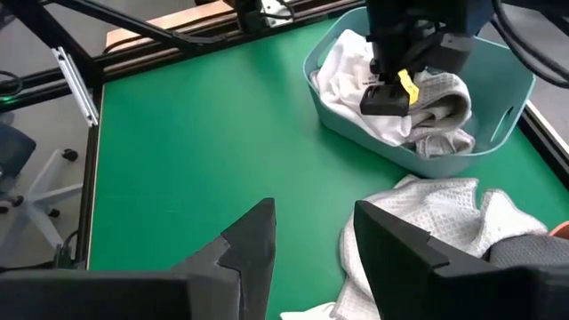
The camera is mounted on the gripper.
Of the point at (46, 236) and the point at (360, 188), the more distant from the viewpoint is the point at (46, 236).
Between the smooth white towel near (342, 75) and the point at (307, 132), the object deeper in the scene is the point at (307, 132).
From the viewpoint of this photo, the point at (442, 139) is 38.6 centimeters away.
